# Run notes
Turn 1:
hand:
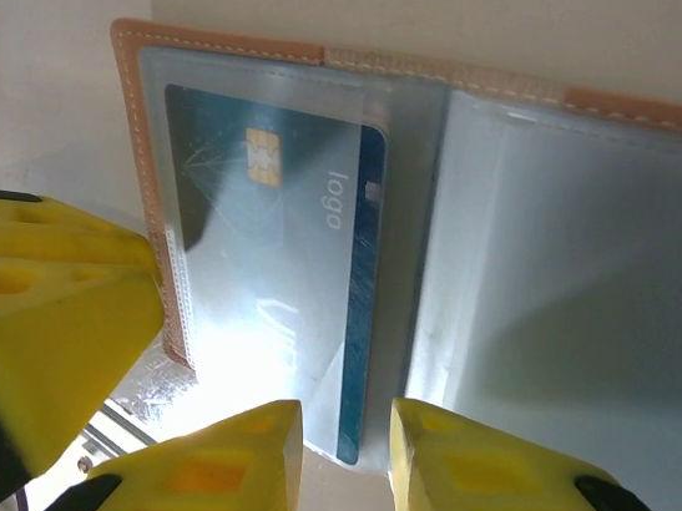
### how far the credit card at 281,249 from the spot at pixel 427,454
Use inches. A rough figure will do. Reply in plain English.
Taking depth into account, the credit card at 281,249 and the spot at pixel 427,454 are 2 in apart.

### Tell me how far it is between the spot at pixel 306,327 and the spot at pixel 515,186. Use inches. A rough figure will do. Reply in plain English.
From the spot at pixel 306,327 to the spot at pixel 515,186 it is 2 in.

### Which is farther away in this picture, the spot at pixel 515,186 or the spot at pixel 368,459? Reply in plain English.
In this photo, of the spot at pixel 515,186 and the spot at pixel 368,459, the more distant one is the spot at pixel 368,459.

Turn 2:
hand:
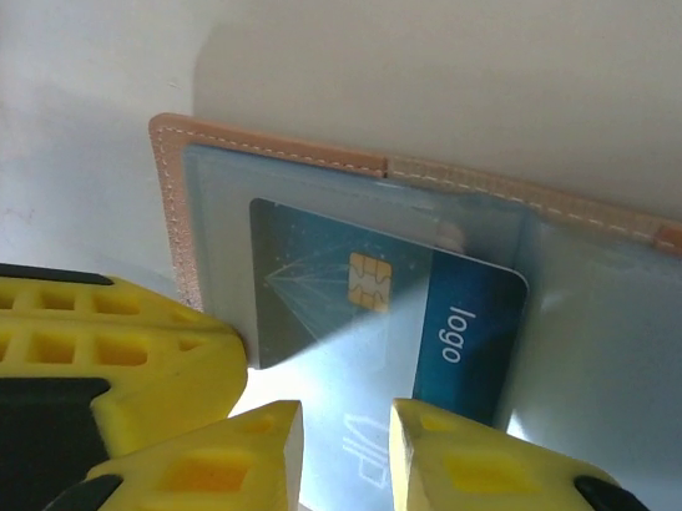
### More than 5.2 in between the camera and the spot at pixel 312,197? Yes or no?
No

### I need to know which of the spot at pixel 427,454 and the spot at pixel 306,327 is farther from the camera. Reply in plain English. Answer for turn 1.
Ranking the spot at pixel 427,454 and the spot at pixel 306,327 by depth, the farther comes out as the spot at pixel 306,327.

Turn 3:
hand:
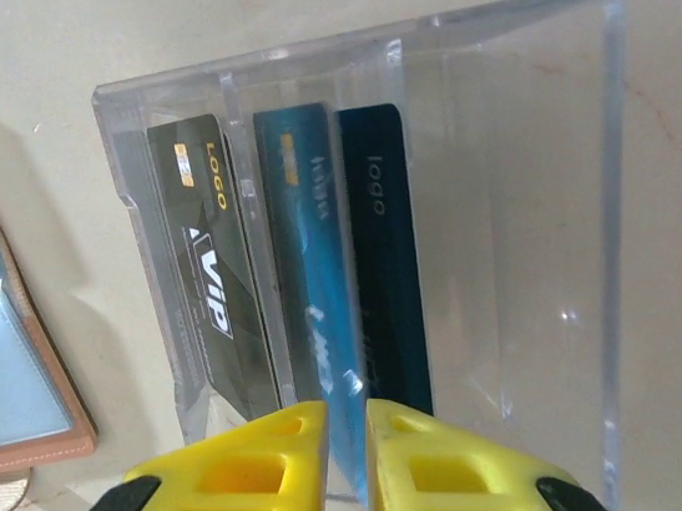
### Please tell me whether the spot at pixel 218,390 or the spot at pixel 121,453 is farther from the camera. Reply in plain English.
Between the spot at pixel 218,390 and the spot at pixel 121,453, the more distant from the lens is the spot at pixel 121,453.

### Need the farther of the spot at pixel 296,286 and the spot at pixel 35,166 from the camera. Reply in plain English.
In this photo, of the spot at pixel 296,286 and the spot at pixel 35,166, the more distant one is the spot at pixel 35,166.

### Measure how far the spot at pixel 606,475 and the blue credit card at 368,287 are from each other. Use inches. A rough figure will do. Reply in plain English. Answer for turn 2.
The 3D distance between the spot at pixel 606,475 and the blue credit card at 368,287 comes to 2 in.

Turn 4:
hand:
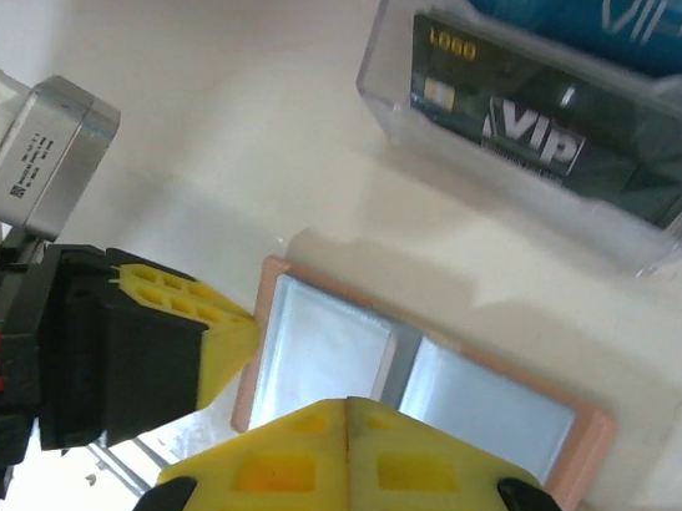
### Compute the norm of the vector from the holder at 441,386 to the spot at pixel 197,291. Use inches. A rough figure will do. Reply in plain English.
The vector from the holder at 441,386 to the spot at pixel 197,291 has a length of 4 in.

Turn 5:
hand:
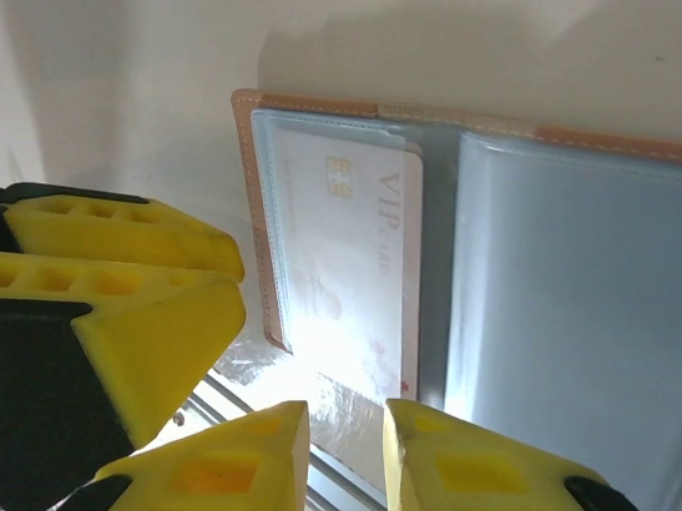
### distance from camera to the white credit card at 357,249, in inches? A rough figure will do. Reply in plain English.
From the viewpoint of this photo, the white credit card at 357,249 is 6 in away.

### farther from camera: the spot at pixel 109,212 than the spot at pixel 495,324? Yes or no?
Yes

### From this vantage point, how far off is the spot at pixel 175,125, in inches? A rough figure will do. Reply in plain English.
Measured from the camera, the spot at pixel 175,125 is 8 in away.

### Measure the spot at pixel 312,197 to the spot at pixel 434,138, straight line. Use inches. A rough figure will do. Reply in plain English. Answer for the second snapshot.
The spot at pixel 434,138 lies at a distance from the spot at pixel 312,197 of about 1 in.

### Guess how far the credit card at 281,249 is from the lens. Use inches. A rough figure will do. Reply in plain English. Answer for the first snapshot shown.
Relative to the camera, the credit card at 281,249 sits at a depth of 4 in.

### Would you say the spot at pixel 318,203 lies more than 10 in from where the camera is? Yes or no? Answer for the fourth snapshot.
No

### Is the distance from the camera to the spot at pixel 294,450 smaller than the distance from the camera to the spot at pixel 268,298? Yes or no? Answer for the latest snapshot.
Yes

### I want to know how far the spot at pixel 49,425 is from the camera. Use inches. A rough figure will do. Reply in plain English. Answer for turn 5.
Along the camera's viewing axis, the spot at pixel 49,425 is 4 in out.

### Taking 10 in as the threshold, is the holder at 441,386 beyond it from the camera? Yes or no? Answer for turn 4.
No

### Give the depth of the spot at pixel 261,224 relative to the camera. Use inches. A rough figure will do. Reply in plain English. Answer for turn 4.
The camera sees the spot at pixel 261,224 at a depth of 9 in.

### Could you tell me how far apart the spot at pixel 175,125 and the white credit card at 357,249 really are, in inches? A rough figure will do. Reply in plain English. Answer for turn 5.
The spot at pixel 175,125 and the white credit card at 357,249 sit about 4 in from each other.

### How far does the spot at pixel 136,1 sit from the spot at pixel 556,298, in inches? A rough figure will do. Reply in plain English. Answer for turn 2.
The estimated distance from the spot at pixel 136,1 to the spot at pixel 556,298 is 4 in.

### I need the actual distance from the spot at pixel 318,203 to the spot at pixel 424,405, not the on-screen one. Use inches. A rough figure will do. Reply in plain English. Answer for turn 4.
From the spot at pixel 318,203 to the spot at pixel 424,405 it is 4 in.

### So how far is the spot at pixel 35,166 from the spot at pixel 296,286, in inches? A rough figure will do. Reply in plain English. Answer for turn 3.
The vector from the spot at pixel 35,166 to the spot at pixel 296,286 has a length of 4 in.

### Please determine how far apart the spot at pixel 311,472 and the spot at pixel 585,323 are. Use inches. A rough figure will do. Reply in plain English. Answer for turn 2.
As the crow flies, the spot at pixel 311,472 to the spot at pixel 585,323 is 3 in.

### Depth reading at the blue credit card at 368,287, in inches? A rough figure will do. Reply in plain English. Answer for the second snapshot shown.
The blue credit card at 368,287 sits 4 in from the camera.

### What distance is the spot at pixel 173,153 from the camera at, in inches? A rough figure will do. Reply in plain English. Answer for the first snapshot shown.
The photo places the spot at pixel 173,153 at a depth of 4 in.

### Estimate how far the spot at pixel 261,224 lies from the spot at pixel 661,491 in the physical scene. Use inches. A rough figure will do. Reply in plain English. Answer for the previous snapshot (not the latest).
The distance of the spot at pixel 661,491 from the spot at pixel 261,224 is about 8 in.

